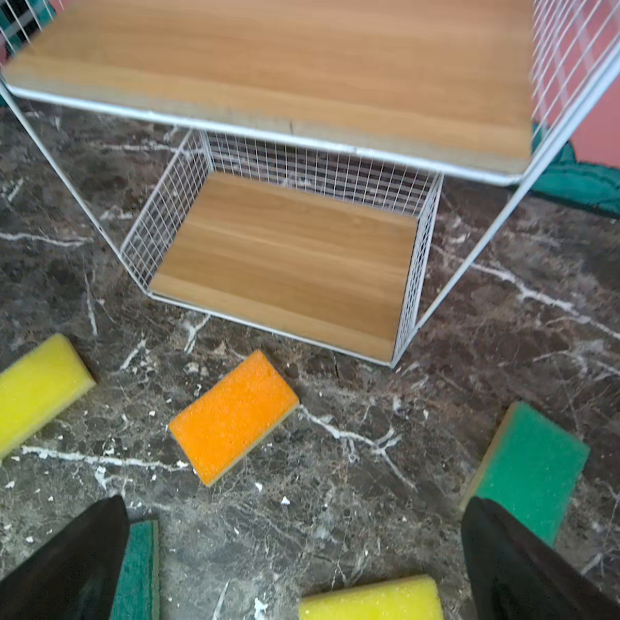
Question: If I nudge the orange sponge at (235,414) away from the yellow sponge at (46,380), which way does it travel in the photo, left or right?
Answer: Right

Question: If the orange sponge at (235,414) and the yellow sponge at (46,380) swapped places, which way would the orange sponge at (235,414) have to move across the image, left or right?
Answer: Left

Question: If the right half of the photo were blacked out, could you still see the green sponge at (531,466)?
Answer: No

